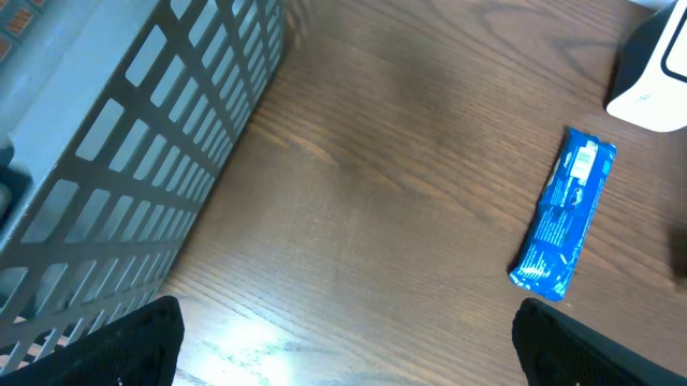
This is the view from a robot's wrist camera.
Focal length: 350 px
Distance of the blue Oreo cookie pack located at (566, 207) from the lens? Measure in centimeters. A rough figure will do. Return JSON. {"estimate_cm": 37}
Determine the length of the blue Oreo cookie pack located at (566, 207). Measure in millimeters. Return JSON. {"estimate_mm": 185}
